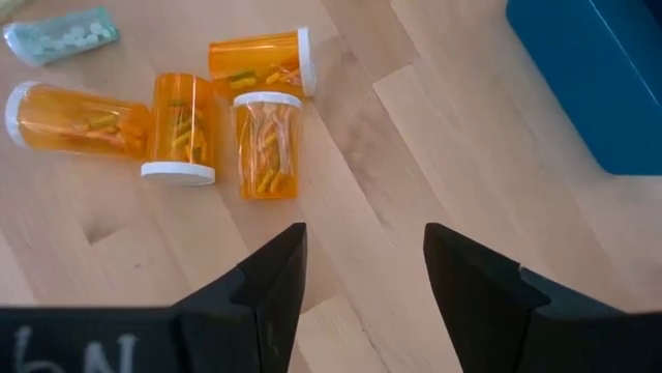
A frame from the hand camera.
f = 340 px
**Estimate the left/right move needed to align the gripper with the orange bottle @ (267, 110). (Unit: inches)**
left 2.0

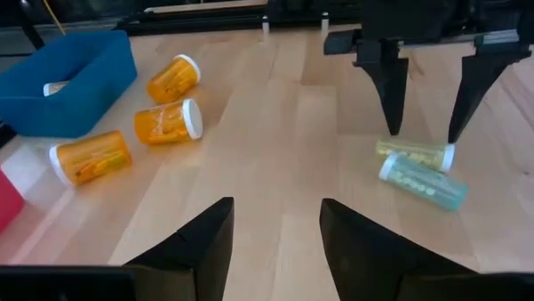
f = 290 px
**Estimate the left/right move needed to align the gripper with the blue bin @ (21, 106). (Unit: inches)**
left 11.5

